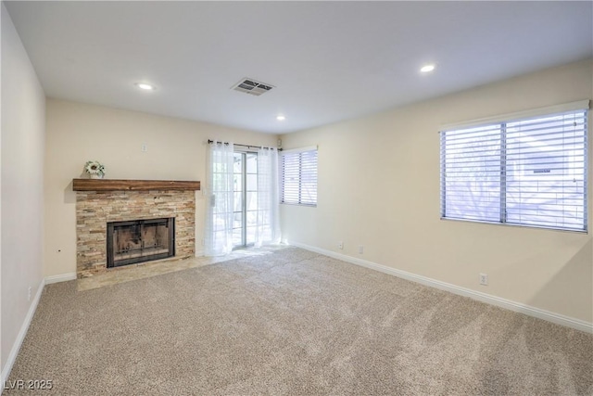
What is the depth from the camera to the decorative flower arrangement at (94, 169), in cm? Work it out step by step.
Edge pixels: (84, 169), (105, 169)
Real span parallel to the image plane ≈ 29.8 cm
Apparent span = 105 − 84 = 21 px
Focal length ≈ 270 px
Distance = focal length × real span ÷ apparent span = 270 × 29.8 ÷ 21 = 383.1 cm
